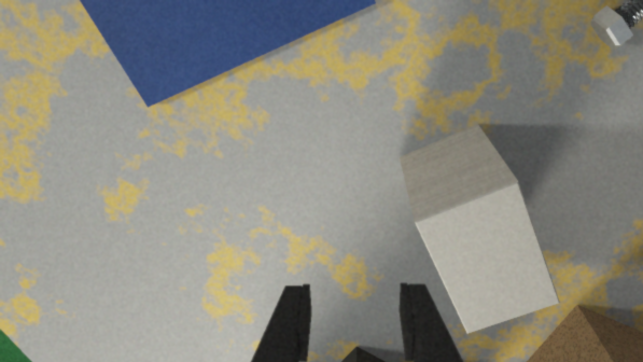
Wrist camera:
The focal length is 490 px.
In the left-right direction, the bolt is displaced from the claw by 10.2 centimeters to the right.
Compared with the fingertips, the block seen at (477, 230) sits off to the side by 4.5 centimeters to the right.
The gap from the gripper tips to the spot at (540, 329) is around 19.1 centimeters.
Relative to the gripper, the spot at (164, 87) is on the left.
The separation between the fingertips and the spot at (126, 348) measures 21.5 centimeters.
